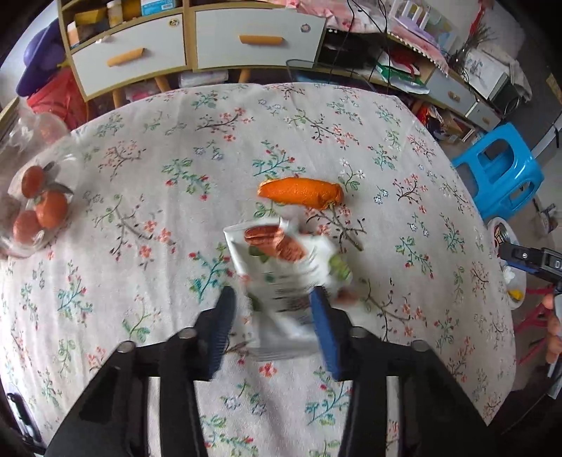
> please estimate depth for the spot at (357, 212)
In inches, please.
6.6 in.
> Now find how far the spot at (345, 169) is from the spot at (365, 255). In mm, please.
They're about 83 mm apart.
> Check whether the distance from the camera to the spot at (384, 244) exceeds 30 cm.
No.
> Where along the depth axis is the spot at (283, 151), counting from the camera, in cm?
The spot at (283, 151) sits about 18.0 cm away.
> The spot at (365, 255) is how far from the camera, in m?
I'd estimate 0.153 m.
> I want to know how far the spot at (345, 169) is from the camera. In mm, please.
I'd say 183 mm.
